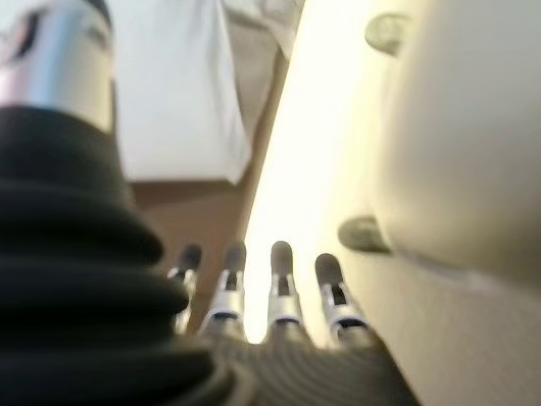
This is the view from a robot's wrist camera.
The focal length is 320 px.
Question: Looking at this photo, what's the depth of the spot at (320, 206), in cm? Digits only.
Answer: 58.6

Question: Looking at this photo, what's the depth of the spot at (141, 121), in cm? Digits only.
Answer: 31.7

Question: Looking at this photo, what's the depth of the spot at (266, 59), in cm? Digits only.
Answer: 45.4

